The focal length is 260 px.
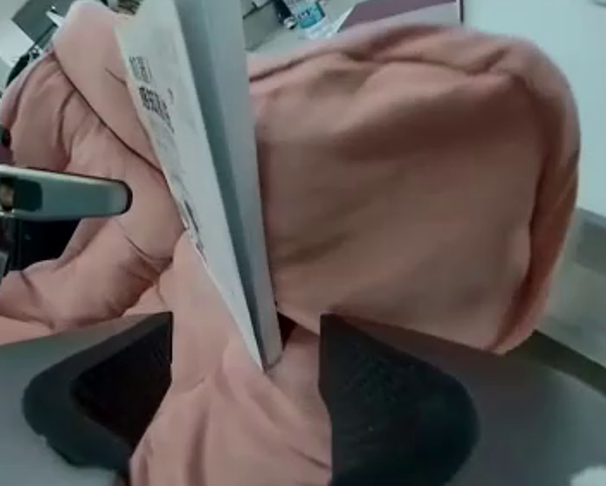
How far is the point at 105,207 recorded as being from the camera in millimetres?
157

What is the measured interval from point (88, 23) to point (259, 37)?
3.091 metres

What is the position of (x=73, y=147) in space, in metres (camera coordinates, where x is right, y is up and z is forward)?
(-0.401, 0.157, 0.325)

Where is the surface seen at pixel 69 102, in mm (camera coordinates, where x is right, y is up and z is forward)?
(-410, 239, 300)

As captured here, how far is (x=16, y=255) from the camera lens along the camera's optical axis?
132mm

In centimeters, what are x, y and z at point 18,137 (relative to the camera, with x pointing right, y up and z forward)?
(-49.9, 16.8, 26.3)

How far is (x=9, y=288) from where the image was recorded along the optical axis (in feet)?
0.958

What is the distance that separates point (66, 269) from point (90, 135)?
0.246m

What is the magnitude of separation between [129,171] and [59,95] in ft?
0.733

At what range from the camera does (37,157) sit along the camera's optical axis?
0.968 ft

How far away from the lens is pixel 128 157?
33.4 cm

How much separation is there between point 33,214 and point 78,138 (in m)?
0.332

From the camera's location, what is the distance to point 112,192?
15.8 centimetres

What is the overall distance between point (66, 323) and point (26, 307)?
0.314ft

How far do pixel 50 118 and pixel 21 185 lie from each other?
0.357 meters

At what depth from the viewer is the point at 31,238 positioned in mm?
141

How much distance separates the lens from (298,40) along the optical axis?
1.888 meters

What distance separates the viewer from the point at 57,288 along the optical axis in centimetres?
33.5
